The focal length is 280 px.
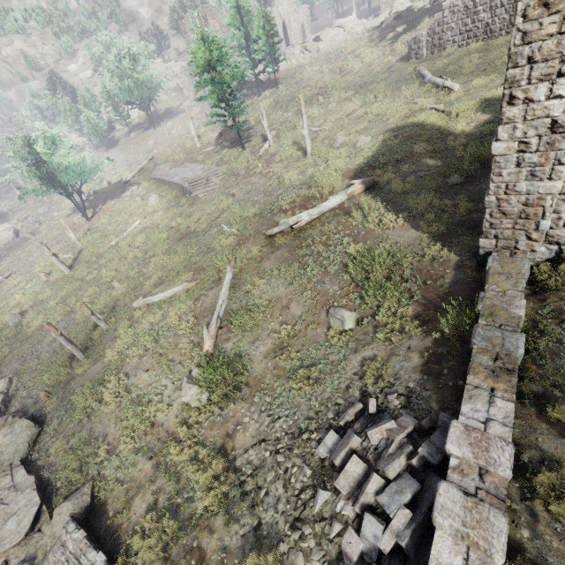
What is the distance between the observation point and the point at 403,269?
9.46 m

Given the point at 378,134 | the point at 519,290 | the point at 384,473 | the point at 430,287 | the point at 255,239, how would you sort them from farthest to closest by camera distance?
1. the point at 378,134
2. the point at 255,239
3. the point at 430,287
4. the point at 519,290
5. the point at 384,473

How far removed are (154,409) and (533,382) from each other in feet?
33.8

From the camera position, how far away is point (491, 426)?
16.0ft

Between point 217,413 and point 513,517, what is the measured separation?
704 cm

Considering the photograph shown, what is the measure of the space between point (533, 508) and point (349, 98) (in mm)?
28057

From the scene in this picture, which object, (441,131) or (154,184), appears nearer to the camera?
(441,131)

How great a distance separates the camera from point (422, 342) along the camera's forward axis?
745cm

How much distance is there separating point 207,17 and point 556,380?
174ft

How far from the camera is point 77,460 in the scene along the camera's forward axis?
9141 mm

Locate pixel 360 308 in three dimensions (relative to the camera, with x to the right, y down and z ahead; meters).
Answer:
(2.55, 0.85, 9.23)

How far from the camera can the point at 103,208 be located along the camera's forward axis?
33688mm

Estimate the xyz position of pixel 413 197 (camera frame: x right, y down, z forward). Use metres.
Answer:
(5.22, -3.39, 11.25)

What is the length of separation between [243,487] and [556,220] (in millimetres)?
9949

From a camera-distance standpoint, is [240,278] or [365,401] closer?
[365,401]

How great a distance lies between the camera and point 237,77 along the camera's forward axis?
23.5 m

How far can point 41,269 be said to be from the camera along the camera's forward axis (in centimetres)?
2620

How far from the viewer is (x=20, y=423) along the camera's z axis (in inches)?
412

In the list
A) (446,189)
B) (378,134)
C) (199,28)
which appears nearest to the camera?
(446,189)

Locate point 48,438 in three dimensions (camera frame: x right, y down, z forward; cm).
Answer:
(-868, 579, 1050)

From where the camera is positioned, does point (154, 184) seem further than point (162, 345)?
Yes

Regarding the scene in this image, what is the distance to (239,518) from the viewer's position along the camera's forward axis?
6.18m

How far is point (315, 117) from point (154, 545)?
28.2 meters
